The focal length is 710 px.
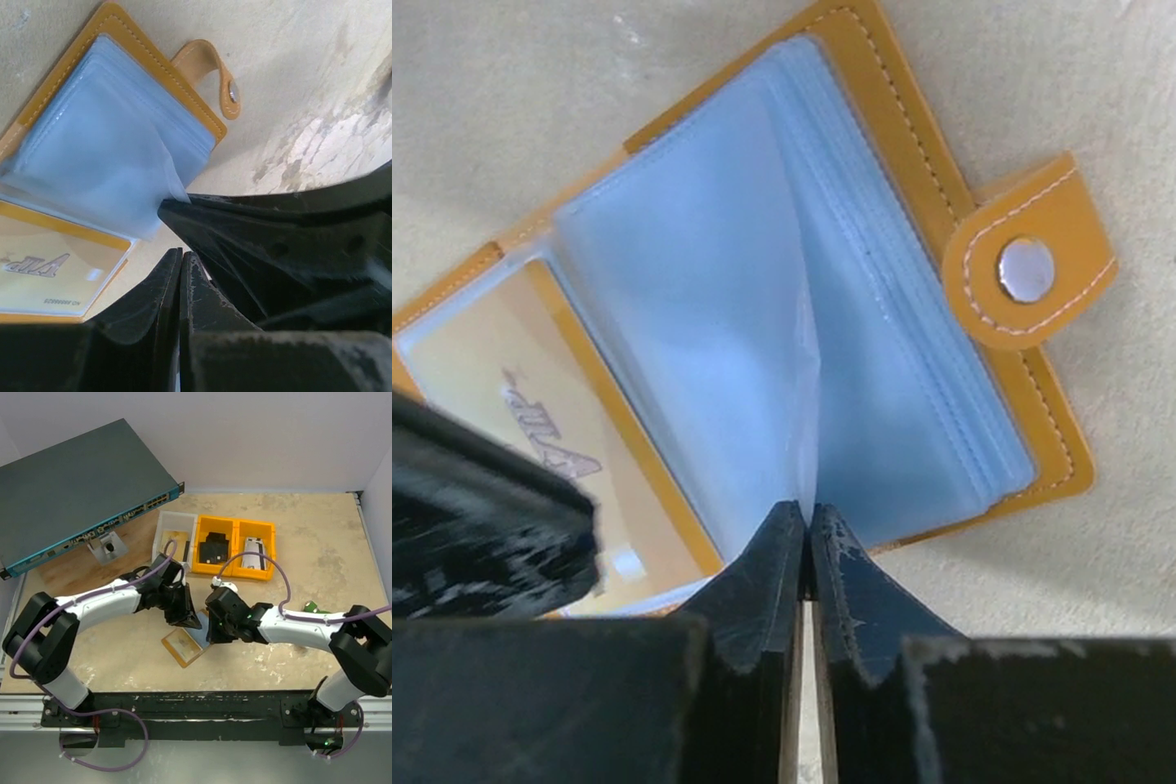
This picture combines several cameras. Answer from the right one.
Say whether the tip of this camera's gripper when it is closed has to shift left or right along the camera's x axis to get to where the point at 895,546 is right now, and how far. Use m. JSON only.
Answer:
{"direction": "right", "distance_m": 0.020}

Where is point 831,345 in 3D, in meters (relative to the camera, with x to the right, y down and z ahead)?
(0.010, -0.009, 0.141)

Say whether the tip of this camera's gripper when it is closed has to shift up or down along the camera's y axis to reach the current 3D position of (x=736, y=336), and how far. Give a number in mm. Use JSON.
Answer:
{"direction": "up", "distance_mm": 40}

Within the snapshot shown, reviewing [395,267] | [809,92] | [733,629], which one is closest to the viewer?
[733,629]

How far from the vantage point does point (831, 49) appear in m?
0.130

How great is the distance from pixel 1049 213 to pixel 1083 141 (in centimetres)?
1.6

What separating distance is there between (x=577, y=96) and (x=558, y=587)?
10.5cm

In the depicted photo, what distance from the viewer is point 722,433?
15.8 centimetres

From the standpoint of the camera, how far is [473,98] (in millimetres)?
164

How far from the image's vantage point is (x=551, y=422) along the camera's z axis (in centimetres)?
18.1

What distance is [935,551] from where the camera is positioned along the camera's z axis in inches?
6.22

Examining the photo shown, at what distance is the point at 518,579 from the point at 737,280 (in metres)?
0.072

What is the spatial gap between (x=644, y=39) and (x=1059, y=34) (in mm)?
80

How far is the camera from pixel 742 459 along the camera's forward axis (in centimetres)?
15.8

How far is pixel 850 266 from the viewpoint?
135 mm

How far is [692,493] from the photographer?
169 mm

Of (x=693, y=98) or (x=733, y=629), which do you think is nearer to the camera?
(x=733, y=629)

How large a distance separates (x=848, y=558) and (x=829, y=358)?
47 mm

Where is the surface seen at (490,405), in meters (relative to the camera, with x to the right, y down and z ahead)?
(-0.076, 0.004, 0.189)

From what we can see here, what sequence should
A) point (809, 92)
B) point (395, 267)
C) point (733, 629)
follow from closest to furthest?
point (733, 629) → point (809, 92) → point (395, 267)

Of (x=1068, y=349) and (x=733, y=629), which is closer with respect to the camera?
(x=733, y=629)

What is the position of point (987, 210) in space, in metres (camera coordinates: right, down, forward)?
(0.034, -0.030, 0.116)

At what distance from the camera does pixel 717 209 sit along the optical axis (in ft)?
0.468

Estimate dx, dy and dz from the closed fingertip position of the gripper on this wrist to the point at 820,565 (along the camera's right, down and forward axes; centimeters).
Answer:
(0.0, -0.3, -4.3)

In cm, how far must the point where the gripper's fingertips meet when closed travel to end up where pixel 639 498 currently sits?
5.0

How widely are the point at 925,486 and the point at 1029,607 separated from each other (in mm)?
40
